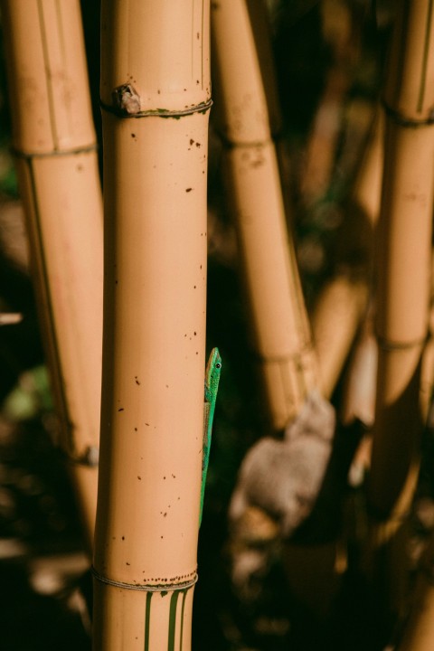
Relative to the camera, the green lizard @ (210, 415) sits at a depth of 66 centimetres.
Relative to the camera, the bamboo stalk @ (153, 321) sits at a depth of 59 centimetres.
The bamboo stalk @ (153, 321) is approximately 5 centimetres in width.
